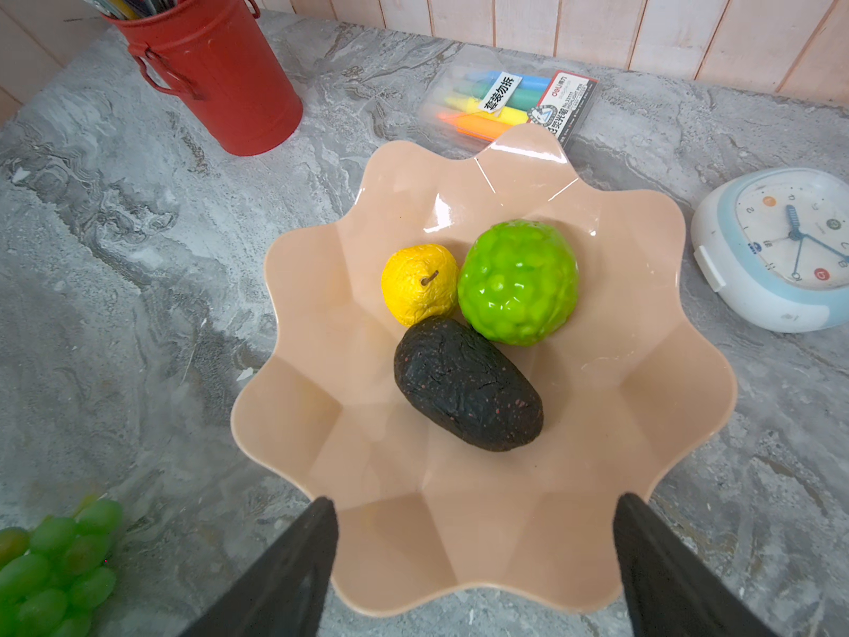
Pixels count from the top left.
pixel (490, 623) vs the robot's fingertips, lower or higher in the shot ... lower
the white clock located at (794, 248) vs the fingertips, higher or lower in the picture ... higher
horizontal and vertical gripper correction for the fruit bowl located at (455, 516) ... 0.6 cm left, 8.2 cm down
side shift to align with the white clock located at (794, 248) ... 20.3 cm right
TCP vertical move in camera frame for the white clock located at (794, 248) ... up
